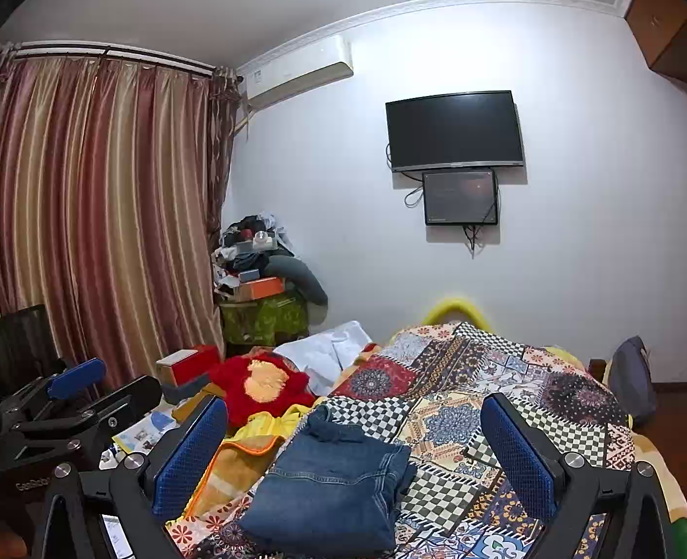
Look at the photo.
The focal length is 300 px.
Q1. the surface at (409, 387) or the surface at (128, 201) nearer to camera
A1. the surface at (409, 387)

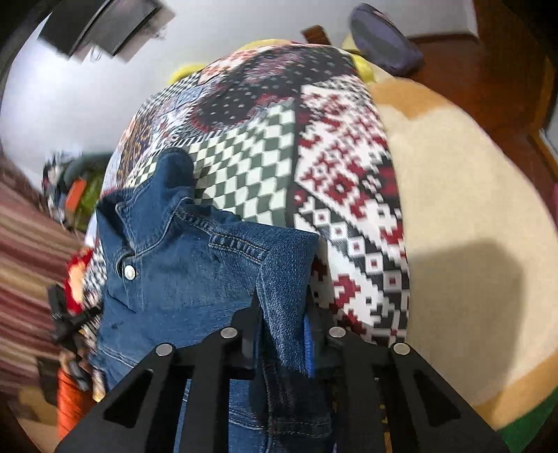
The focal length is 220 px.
Q2. the surface at (346, 89) or the surface at (371, 272) nearer to camera
A2. the surface at (371, 272)

